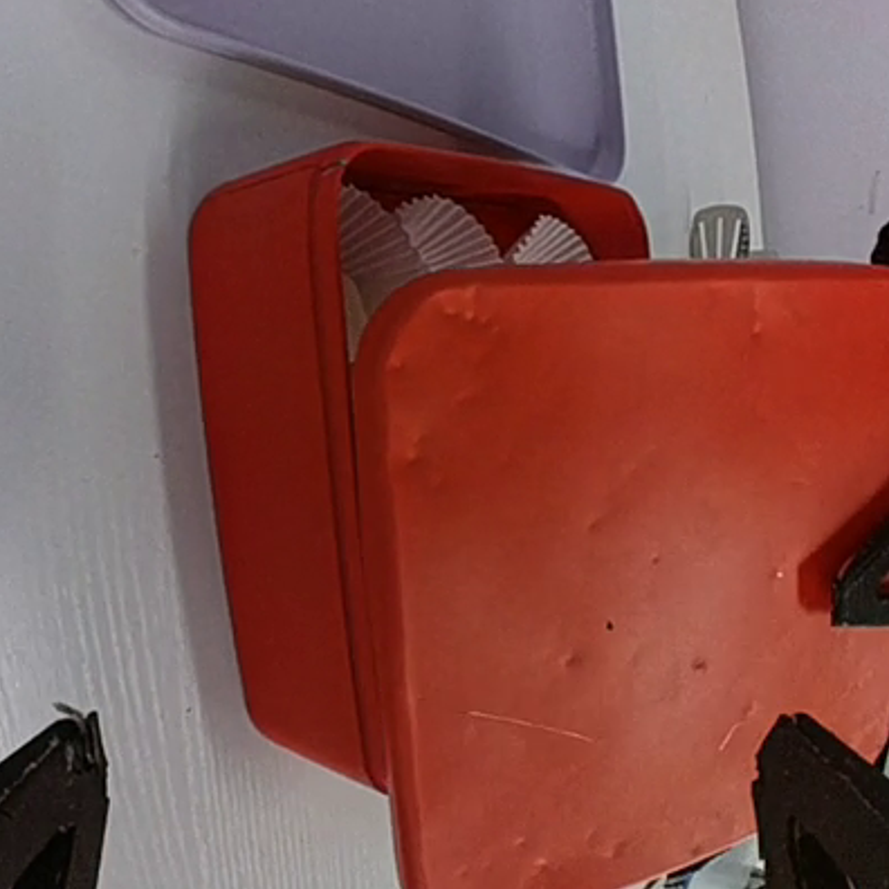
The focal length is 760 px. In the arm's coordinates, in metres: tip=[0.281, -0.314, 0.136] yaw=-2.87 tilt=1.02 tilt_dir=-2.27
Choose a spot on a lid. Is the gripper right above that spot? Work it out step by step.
Lid: at (629, 463)
Spot straight below the gripper: (30, 610)
Offset right in the picture ≈ 0.094 m
Offset up in the picture ≈ 0.039 m
Picture right, in the arm's axes = (cos(yaw), sin(yaw)) = (cos(-2.87), sin(-2.87)) = (-0.963, -0.268)
Picture up, in the arm's axes = (-sin(yaw), cos(yaw)) = (0.268, -0.963)
Move = offset right · picture right + offset up · picture up = 0.094 · (-0.963, -0.268) + 0.039 · (0.268, -0.963) = (-0.080, -0.063) m
Goal = tip + move = (0.281, -0.314) + (-0.080, -0.063) = (0.201, -0.377) m
Length of the move = √((-0.080)² + (-0.063)²) = 0.102 m
Lined up (within 0.02 m)? 0.102 ≥ 0.02, so no
